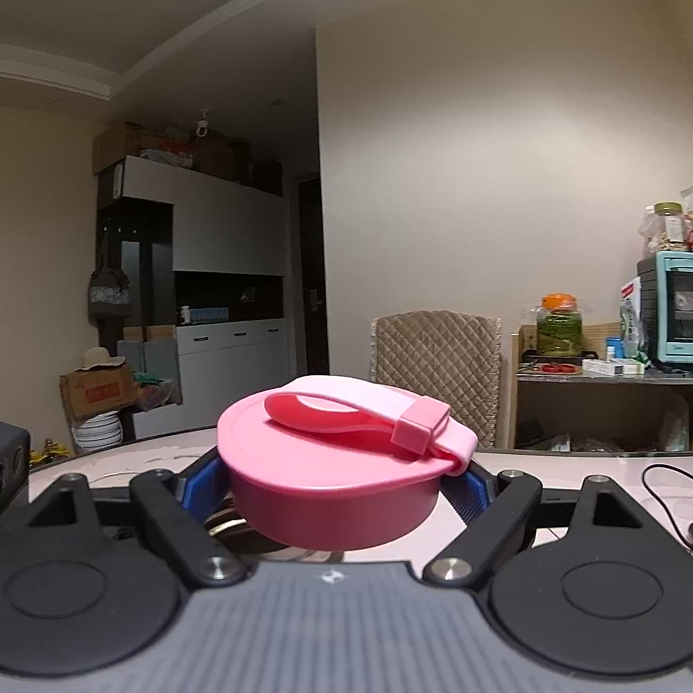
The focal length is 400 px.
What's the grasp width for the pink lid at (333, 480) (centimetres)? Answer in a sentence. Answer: The real-world width of the pink lid at (333, 480) is close to 7.5 centimetres.
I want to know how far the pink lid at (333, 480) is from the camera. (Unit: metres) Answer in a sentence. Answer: The pink lid at (333, 480) has a depth from the camera of 0.105 metres.
